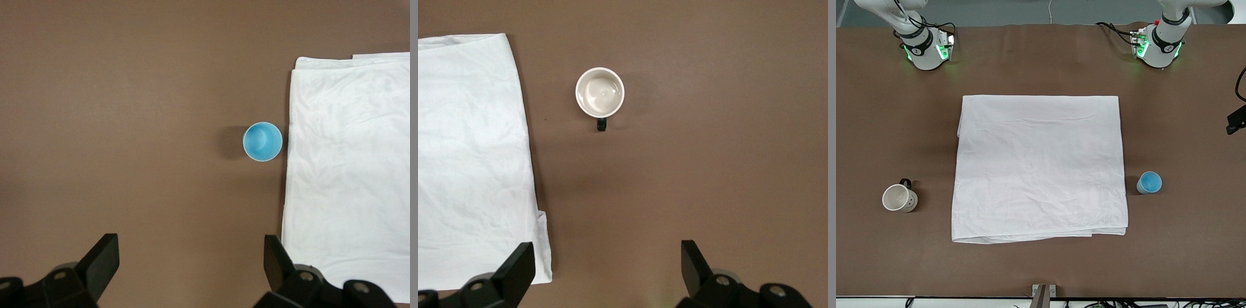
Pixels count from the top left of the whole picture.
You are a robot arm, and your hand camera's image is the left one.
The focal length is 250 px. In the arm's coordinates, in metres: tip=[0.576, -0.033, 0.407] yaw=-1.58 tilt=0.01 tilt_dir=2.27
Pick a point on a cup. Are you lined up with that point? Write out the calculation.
Cup: pixel (262, 141)
Going straight down, the gripper lands at: (203, 167)
Gap right in the picture ~ 0.132 m
Gap up in the picture ~ 0.056 m
Picture right, in the arm's axes = (cos(yaw), sin(yaw)) = (cos(-1.58), sin(-1.58)) = (-0.009, -1.000)
Picture up, in the arm's axes = (-sin(yaw), cos(yaw)) = (1.000, -0.009)
Move = gap right * picture right + gap up * picture up = 0.132 * (-0.009, -1.000) + 0.056 * (1.000, -0.009) = (0.055, -0.133) m
Goal = tip + move = (0.576, -0.033) + (0.055, -0.133) = (0.631, -0.166) m
Distance to move = sqrt(0.055**2 + (-0.133)**2) = 0.144 m
Lined up (within 0.02 m)? 0.144 >= 0.02, so no
